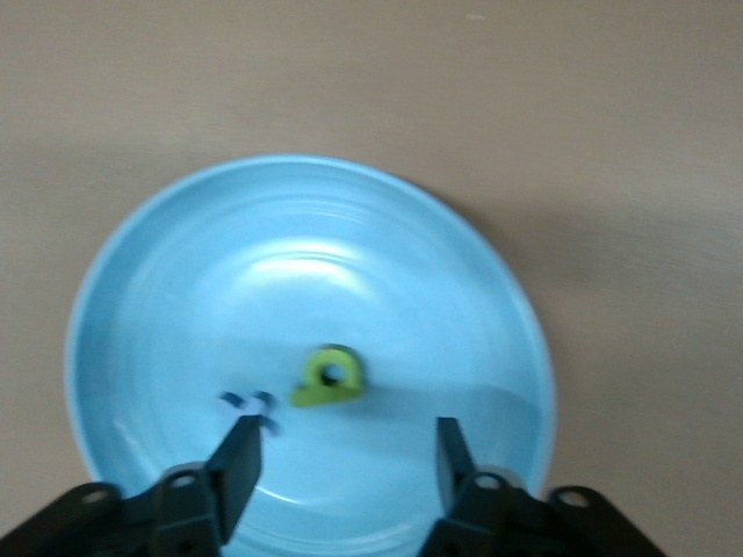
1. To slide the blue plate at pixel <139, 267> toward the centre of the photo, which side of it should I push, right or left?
left
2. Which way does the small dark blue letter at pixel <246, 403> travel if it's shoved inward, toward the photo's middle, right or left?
right
